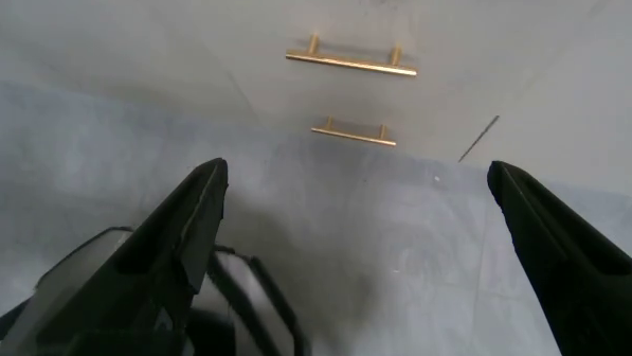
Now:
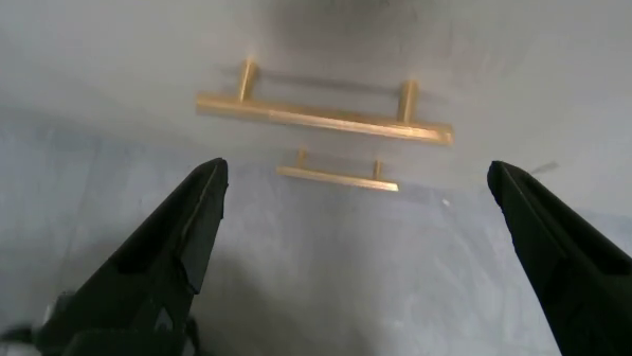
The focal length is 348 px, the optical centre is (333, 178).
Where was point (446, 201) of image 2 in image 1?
[437, 178]
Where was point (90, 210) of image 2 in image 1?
[160, 172]
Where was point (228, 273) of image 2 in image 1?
[263, 225]
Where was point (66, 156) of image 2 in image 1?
[144, 131]
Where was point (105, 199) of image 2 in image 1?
[172, 164]
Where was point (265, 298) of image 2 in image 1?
[291, 245]
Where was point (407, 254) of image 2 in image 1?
[404, 217]
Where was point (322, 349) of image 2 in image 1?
[334, 288]
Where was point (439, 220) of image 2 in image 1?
[431, 192]
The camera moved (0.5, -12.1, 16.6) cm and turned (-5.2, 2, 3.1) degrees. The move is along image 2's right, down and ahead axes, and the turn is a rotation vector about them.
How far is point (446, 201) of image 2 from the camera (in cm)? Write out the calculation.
Same point in image 1: (437, 178)
Lens distortion: small
Without the rotation = (437, 178) rotated by (5.2, -2, -3.1) degrees = (423, 141)
Parallax in y = 141 - 201 = -60 px
Pixels from centre = 141 - 178 = -37 px
Depth = (focal length * move down - pixels from centre * move ahead) / parallax = (348 * (-12.1) - (-37) * 16.6) / (-60) = (-4210.8 - (-614.2)) / (-60) = -3596.6 / (-60) = 59.9 cm
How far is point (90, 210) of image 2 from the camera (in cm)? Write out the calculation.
Same point in image 1: (160, 172)
Lens distortion: small
Without the rotation = (160, 172) rotated by (5.2, -2, -3.1) degrees = (143, 150)
Parallax in y = 150 - 210 = -60 px
Pixels from centre = 150 - 178 = -28 px
Depth = (focal length * move down - pixels from centre * move ahead) / parallax = (348 * (-12.1) - (-28) * 16.6) / (-60) = (-4210.8 - (-464.8)) / (-60) = -3746 / (-60) = 62.4 cm
